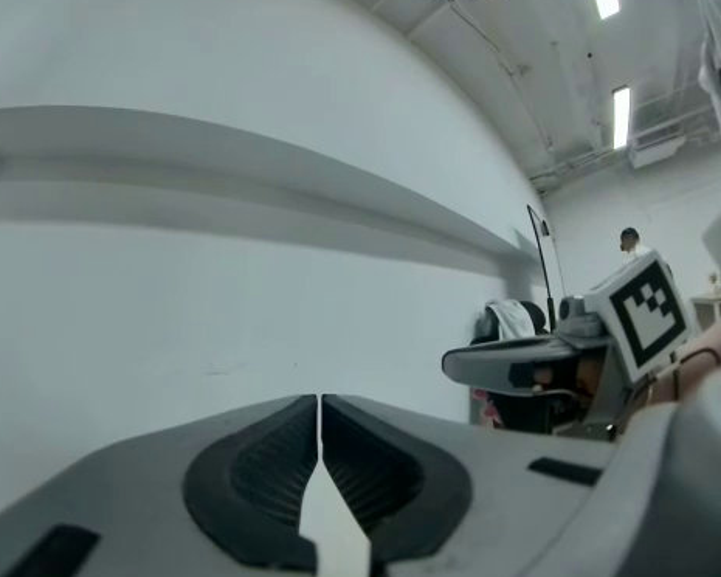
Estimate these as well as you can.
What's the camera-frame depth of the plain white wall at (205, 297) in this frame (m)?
0.397 m
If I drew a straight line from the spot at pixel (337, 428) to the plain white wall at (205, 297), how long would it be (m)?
0.426 m
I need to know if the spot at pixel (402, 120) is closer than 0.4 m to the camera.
nope
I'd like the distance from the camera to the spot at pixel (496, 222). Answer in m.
1.141 m
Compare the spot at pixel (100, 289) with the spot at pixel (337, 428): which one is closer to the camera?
the spot at pixel (337, 428)
